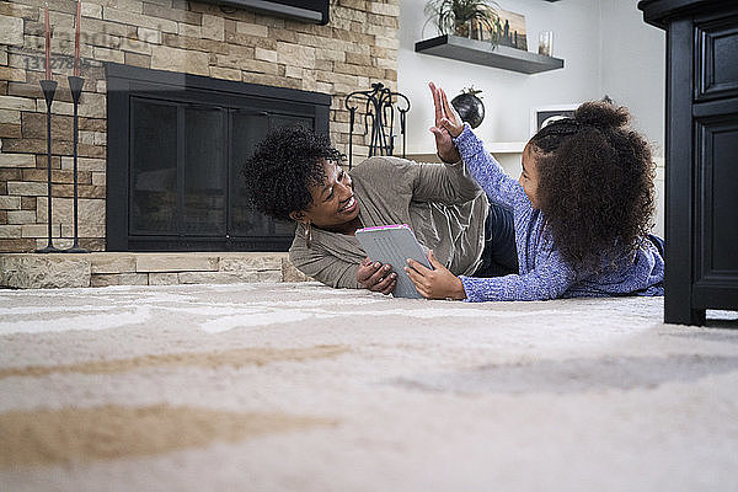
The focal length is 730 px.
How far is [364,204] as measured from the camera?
2.26 meters

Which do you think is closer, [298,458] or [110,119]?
[298,458]

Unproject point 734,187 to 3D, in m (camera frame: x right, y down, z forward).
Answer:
(0.63, -0.10, 1.25)

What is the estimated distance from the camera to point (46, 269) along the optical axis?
258cm

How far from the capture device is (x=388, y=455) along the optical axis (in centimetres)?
54

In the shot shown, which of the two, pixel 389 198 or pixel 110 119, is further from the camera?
pixel 110 119

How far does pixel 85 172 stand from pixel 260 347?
2.33 metres

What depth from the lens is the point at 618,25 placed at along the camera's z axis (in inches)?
193

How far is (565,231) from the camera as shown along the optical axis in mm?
1642

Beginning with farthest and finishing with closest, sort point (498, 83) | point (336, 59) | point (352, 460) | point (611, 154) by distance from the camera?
1. point (498, 83)
2. point (336, 59)
3. point (611, 154)
4. point (352, 460)

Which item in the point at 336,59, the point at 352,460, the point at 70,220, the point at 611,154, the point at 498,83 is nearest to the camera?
the point at 352,460

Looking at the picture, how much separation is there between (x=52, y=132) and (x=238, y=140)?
807 millimetres

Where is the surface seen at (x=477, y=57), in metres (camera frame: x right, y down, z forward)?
(0.65, -1.12, 4.32)

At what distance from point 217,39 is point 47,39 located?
0.76 meters

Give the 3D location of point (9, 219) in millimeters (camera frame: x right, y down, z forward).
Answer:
(-1440, -106, 2904)

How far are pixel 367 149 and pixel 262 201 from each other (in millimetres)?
1670

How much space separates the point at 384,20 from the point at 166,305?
2.67m

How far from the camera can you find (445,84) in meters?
4.37

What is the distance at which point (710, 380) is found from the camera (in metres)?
0.81

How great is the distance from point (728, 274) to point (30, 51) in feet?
8.97

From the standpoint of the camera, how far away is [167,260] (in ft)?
9.32

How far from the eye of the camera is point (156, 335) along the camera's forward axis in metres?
1.15

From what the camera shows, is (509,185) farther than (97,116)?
No
